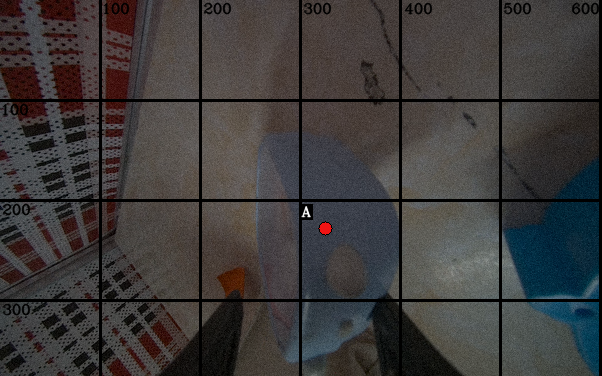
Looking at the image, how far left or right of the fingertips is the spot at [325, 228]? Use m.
0.007m right

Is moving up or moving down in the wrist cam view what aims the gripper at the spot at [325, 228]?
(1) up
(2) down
1

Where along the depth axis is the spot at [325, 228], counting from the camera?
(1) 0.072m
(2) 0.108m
1

